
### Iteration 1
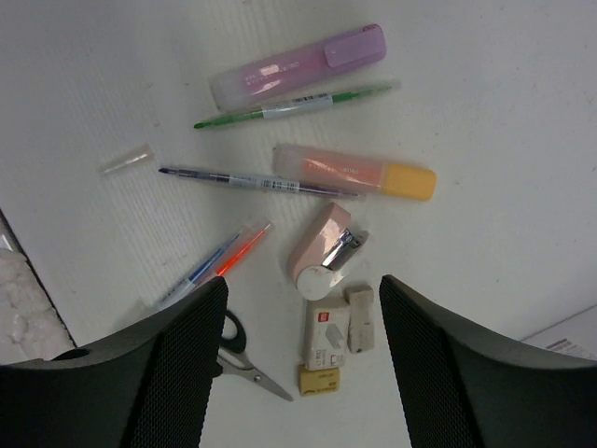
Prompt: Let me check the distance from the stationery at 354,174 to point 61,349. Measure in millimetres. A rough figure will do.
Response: 235 mm

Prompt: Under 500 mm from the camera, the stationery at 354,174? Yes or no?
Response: yes

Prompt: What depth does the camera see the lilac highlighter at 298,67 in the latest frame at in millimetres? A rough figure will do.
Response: 233 mm


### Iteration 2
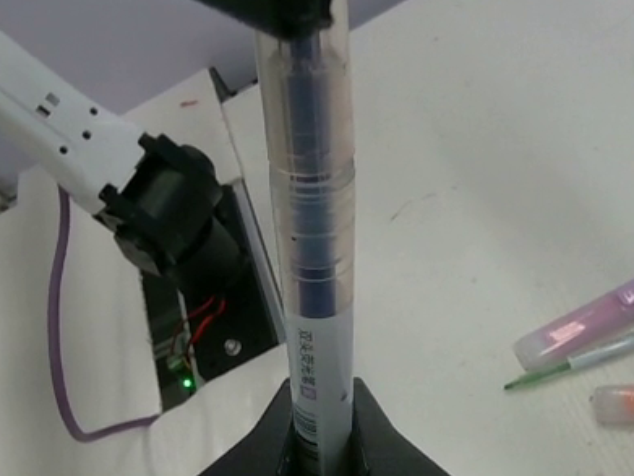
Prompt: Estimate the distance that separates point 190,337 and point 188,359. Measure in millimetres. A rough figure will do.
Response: 21 mm

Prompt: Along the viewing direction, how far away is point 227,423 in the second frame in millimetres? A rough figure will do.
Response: 481 mm


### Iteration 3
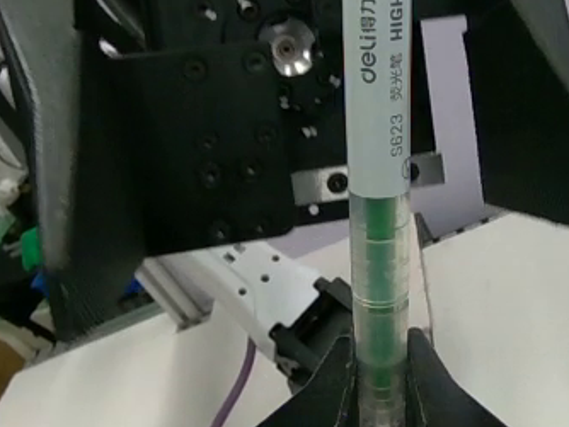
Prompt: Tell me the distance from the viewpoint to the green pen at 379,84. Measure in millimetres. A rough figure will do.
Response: 100 mm


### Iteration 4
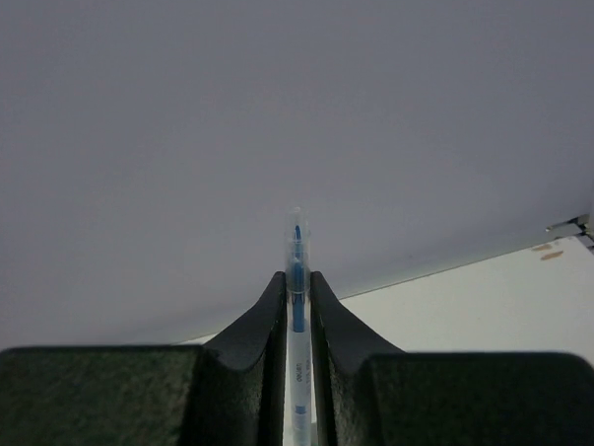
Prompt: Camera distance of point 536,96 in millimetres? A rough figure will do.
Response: 469 mm


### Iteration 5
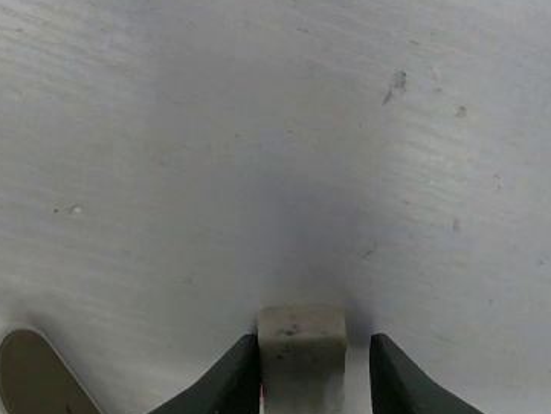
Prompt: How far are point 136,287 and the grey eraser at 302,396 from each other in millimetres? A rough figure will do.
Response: 47 mm

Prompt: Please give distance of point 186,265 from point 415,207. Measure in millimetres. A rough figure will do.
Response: 53 mm

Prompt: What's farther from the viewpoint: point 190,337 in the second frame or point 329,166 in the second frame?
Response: point 190,337 in the second frame

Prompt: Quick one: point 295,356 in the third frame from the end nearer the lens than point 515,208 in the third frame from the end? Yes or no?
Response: no

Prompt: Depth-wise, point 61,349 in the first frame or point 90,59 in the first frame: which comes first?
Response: point 90,59 in the first frame

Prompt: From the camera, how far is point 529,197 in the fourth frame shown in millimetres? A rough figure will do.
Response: 559 mm

